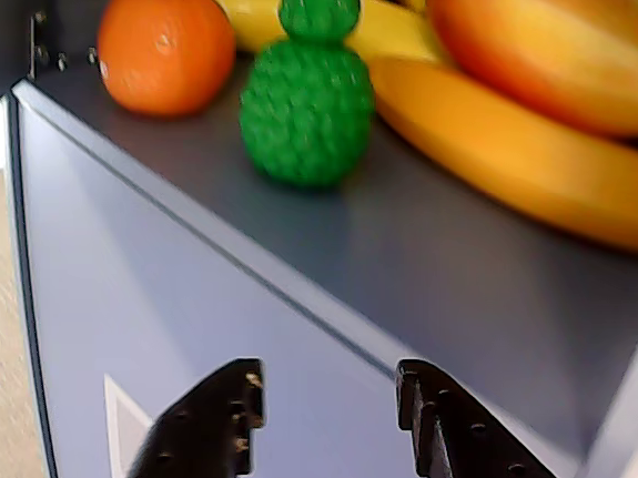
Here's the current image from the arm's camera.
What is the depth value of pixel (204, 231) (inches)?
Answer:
8.9 inches
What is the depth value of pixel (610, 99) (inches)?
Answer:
8.5 inches
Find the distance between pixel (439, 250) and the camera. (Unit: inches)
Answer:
8.3 inches
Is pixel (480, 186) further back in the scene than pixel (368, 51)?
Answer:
no
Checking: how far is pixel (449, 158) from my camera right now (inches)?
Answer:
9.4 inches
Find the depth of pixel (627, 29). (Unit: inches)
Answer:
8.3 inches
